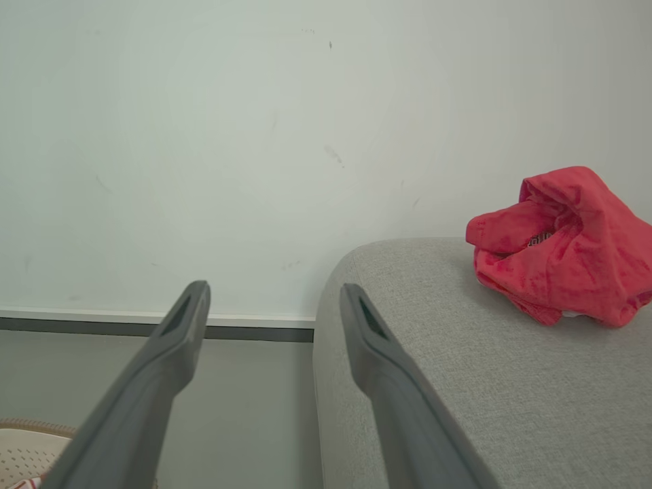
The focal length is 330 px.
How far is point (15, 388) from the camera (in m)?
0.657
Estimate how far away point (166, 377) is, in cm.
7.9
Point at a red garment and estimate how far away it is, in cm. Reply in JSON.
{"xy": [592, 270], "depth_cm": 24.5}
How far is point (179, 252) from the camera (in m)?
0.679
